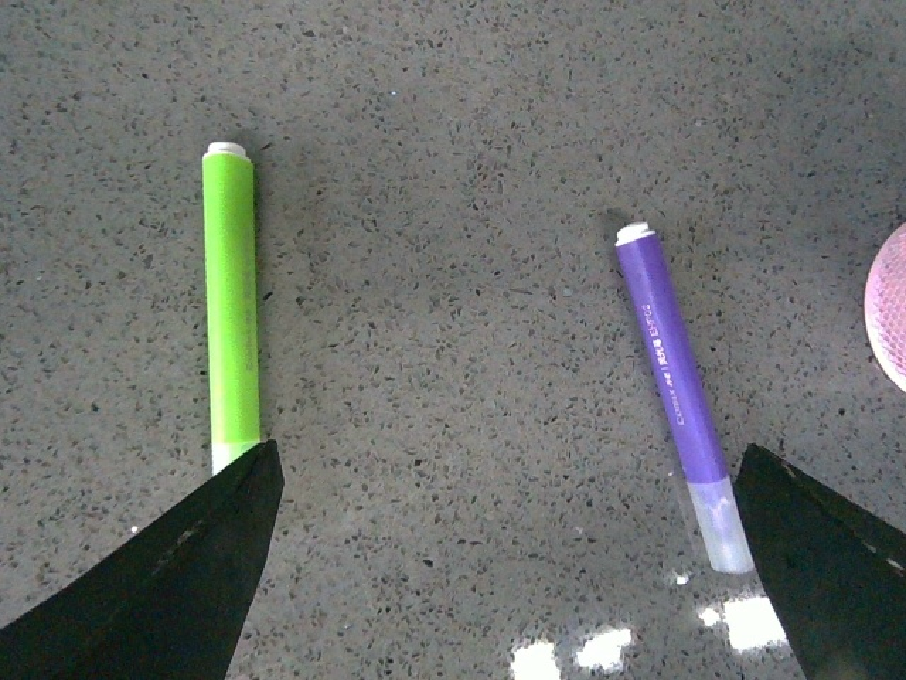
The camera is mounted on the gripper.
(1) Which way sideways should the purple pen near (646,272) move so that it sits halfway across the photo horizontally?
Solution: left
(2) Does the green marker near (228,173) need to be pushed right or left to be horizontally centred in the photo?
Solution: right
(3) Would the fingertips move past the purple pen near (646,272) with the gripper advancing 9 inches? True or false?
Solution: true
